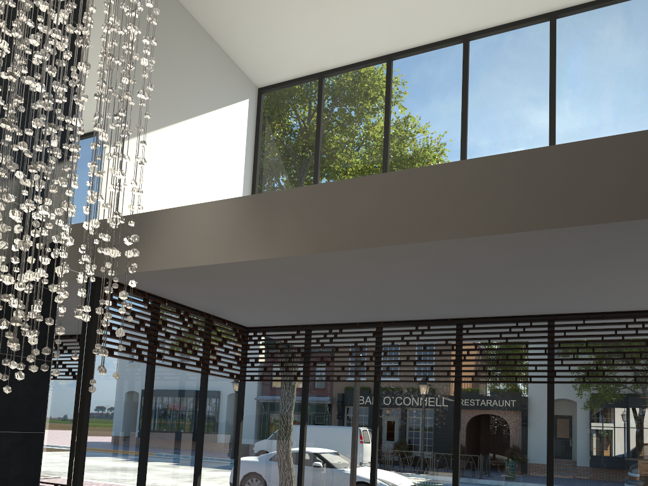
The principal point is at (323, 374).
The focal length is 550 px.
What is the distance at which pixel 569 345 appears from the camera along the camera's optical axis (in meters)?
5.13

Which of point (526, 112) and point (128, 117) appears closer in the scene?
point (128, 117)

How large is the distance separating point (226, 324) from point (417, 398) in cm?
230

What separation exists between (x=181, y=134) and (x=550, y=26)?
154 inches

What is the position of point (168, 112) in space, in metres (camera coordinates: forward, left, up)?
(5.49, 1.57, 2.63)

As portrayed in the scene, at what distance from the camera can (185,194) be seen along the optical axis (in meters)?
5.74

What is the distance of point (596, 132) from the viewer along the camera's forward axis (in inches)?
207

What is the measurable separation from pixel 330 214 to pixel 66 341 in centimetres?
238

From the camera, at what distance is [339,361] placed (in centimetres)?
603

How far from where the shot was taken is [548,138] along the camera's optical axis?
543 cm

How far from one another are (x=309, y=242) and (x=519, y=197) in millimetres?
1374

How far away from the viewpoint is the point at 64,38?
3248mm

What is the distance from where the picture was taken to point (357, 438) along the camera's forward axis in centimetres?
592

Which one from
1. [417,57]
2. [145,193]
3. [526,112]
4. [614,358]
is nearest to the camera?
[614,358]

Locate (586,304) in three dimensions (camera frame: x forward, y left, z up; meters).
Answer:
(4.74, -2.28, 0.60)

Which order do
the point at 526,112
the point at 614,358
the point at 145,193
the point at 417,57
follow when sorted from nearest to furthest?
1. the point at 614,358
2. the point at 145,193
3. the point at 526,112
4. the point at 417,57

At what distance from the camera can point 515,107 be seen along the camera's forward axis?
561 centimetres

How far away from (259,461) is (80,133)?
4.21 metres

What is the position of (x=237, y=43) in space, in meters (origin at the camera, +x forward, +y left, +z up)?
(6.22, 0.98, 3.77)

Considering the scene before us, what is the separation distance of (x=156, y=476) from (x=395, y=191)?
11.6 feet

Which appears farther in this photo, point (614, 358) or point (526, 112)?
point (526, 112)

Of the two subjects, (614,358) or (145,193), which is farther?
(145,193)

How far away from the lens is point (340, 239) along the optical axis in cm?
366
